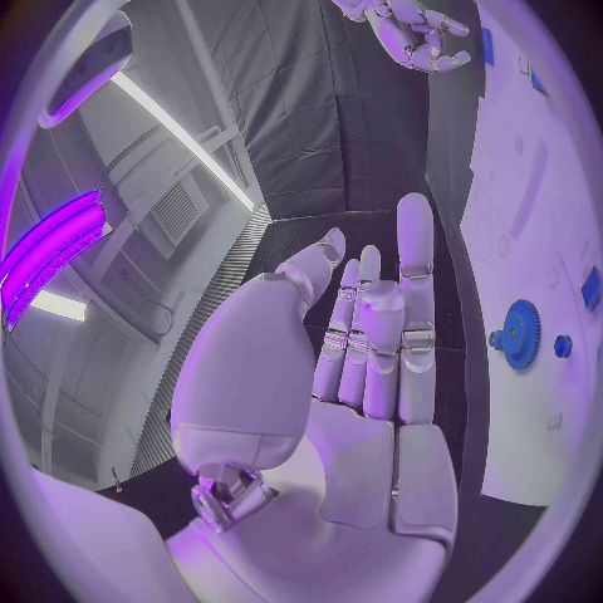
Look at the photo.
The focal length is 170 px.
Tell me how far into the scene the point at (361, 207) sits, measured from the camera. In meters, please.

1.228m

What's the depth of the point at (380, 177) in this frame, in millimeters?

1009mm

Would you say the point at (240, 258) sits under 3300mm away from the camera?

yep

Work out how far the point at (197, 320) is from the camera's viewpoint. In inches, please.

50.0in

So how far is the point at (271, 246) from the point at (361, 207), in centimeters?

76.4cm

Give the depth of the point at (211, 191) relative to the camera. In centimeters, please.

194.1cm

